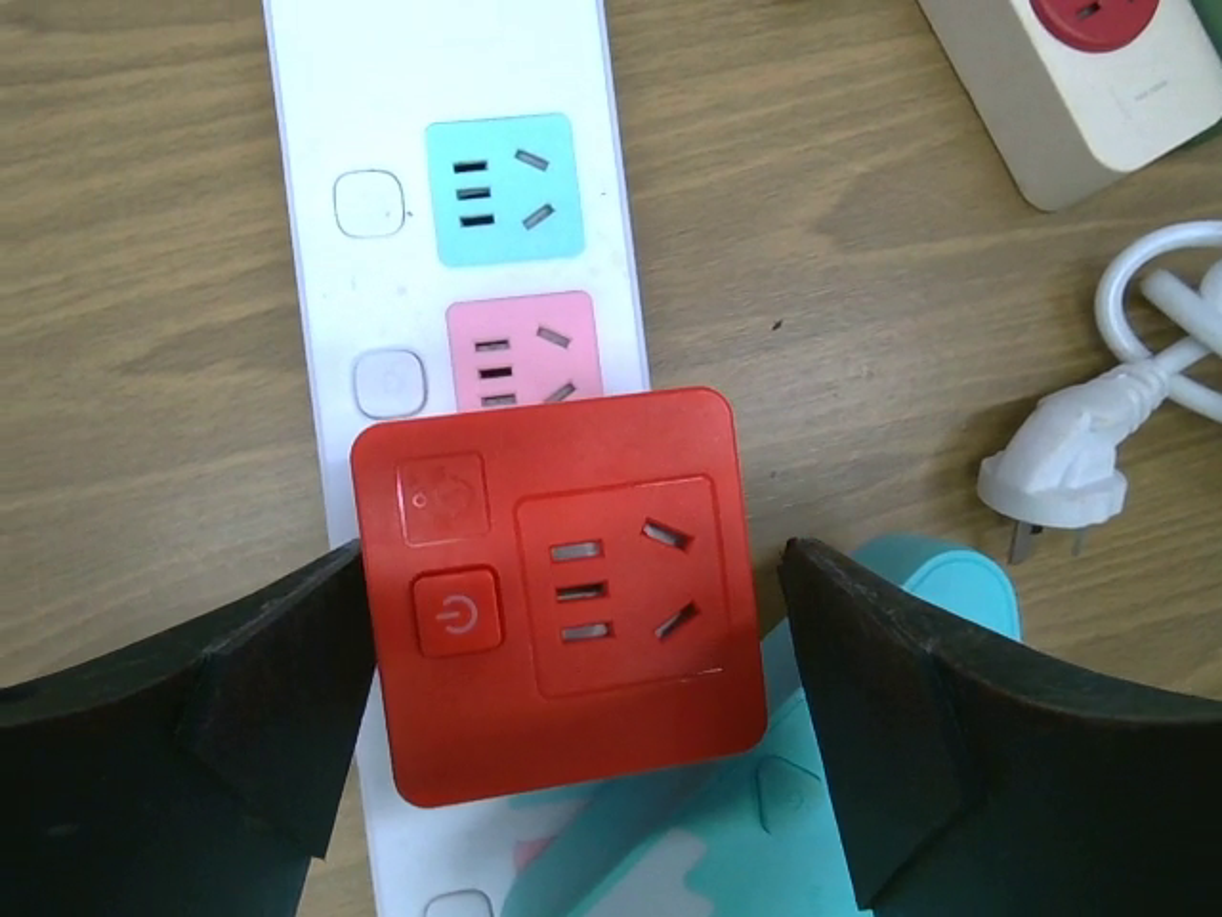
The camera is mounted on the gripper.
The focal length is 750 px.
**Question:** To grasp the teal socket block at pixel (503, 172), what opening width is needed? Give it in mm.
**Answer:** about 33 millimeters

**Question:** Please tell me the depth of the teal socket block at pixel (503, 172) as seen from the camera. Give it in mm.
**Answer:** about 172 millimeters

